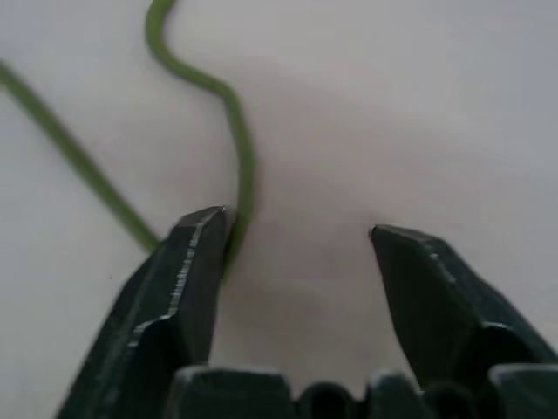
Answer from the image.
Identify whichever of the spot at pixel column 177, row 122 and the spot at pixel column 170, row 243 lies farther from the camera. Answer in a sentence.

I think the spot at pixel column 177, row 122.

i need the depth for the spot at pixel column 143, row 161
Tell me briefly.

Maybe 4.1 in.

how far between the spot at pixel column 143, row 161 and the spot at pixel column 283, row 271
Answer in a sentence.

I get 2.1 in.

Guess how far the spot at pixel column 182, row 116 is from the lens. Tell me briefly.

4.2 in.

